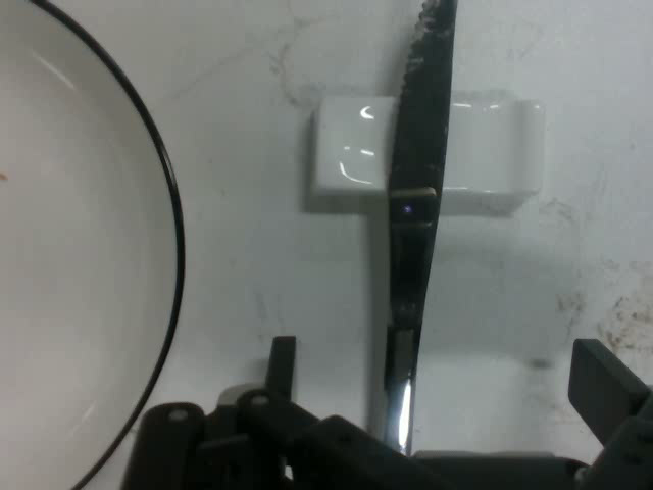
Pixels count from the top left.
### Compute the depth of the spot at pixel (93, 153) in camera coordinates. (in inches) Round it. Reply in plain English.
The z-distance from the camera to the spot at pixel (93, 153) is 8 in.

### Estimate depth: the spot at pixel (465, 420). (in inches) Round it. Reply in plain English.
The distance from the camera to the spot at pixel (465, 420) is 8 in.

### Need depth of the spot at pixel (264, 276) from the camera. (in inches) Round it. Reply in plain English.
The camera sees the spot at pixel (264, 276) at a depth of 8 in.

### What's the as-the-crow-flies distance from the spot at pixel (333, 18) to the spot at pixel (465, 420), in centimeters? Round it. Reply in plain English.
The actual distance between the spot at pixel (333, 18) and the spot at pixel (465, 420) is close to 14 cm.

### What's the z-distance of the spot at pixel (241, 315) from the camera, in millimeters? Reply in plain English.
The range from the camera to the spot at pixel (241, 315) is 204 mm.

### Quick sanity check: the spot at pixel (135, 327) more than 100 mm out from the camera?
yep

